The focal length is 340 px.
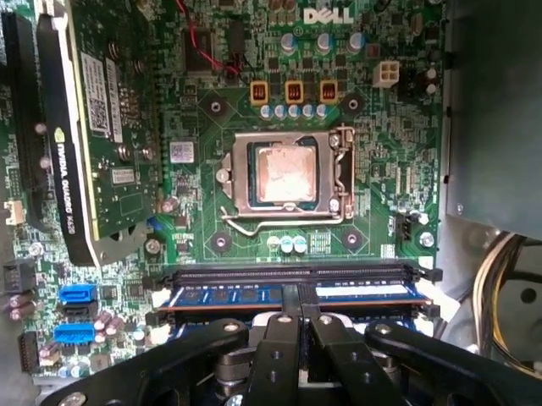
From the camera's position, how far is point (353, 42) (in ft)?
0.56

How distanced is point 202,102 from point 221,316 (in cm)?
11.4

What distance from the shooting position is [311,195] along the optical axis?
184mm

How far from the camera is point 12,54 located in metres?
0.17

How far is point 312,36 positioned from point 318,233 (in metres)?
0.11

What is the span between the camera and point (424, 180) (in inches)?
7.41

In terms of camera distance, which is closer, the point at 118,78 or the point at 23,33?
the point at 118,78

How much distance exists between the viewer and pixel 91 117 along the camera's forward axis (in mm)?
115

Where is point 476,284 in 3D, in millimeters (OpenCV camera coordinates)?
(120, 46, 195)

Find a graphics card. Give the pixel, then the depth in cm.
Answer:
(89,127), 11.5 cm

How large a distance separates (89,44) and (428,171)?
172 mm

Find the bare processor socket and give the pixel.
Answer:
(284, 173)

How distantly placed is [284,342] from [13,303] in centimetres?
16.8

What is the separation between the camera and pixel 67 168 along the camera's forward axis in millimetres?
116

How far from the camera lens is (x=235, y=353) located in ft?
0.35

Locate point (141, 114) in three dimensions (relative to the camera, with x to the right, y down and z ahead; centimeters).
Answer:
(-6.1, -4.3, 15.5)

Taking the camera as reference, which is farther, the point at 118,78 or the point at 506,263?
the point at 506,263

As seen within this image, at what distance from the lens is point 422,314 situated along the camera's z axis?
0.590ft

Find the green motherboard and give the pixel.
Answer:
[279, 111]

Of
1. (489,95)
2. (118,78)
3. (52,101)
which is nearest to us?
(52,101)
